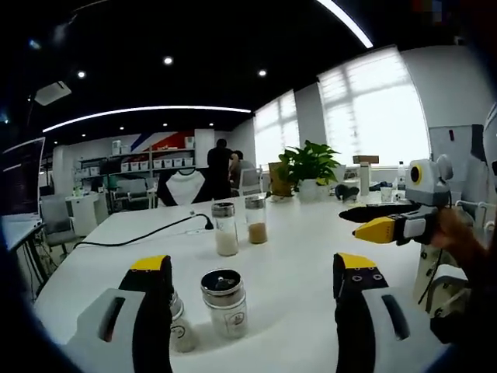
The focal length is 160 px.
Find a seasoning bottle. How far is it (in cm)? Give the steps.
Pixel: (256, 202)
Opposite edges: (246, 220), (265, 219)
Size in the image = sqrt((265 - 246)**2 + (220 - 219)**2) = 19 px
Actual size ~ 4.9 cm
Depth = focal length * actual size / size in the image = 160 * 4.9 / 19 = 41.3 cm
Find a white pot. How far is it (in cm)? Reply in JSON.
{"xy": [307, 186], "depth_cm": 92.4}
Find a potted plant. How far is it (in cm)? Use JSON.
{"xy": [307, 167], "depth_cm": 93.4}
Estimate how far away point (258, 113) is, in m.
4.177
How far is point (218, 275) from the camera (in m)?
0.151
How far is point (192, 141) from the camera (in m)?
4.835
